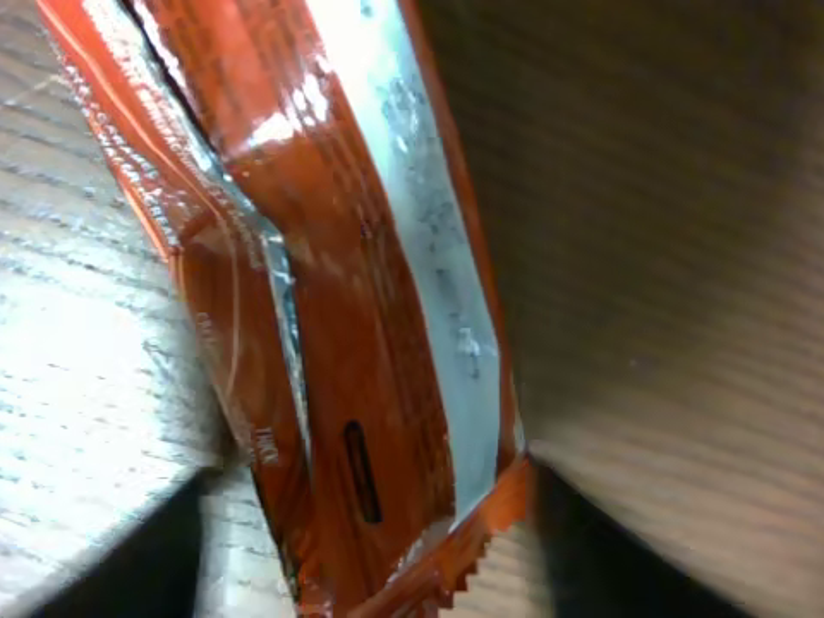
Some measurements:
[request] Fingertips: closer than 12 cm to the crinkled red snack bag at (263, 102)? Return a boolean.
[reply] True
